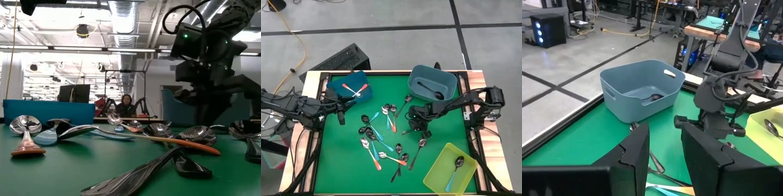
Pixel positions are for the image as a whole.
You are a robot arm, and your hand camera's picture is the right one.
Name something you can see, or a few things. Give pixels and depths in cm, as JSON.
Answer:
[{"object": "grey-blue bin", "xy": [636, 89], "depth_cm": 70.0}]

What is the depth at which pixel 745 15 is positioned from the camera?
421 mm

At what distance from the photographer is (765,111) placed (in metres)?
0.599

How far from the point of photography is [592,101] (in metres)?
0.594

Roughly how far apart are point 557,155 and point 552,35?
311.6cm

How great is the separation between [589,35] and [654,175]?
385.6cm

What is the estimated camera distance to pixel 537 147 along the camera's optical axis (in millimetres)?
428

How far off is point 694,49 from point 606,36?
2.139 meters

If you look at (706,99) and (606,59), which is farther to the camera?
(606,59)

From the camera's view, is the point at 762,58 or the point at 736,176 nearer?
the point at 736,176

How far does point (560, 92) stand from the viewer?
77.86 inches

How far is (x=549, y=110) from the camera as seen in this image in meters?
1.716

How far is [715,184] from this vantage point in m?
0.063

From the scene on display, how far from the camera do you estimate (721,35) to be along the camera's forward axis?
178.6cm

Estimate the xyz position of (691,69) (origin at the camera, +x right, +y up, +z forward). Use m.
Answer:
(0.549, 0.412, 2.506)

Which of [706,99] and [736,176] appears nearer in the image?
[736,176]

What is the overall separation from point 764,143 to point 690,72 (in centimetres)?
196.6

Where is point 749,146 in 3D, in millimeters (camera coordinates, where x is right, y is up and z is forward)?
(295, -146, 535)
